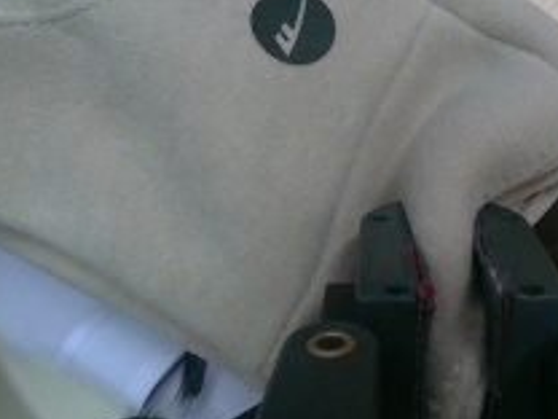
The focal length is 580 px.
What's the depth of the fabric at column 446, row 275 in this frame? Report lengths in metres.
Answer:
Approximately 0.091 metres
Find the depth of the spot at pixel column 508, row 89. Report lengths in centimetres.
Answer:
Approximately 12.0 centimetres
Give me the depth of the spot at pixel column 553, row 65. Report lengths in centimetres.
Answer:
Approximately 12.4 centimetres
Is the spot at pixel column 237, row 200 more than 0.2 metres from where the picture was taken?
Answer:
No
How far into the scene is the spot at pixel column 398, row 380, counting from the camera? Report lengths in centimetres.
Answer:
Approximately 7.8 centimetres
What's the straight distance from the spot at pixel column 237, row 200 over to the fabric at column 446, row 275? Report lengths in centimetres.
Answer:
Approximately 5.1 centimetres
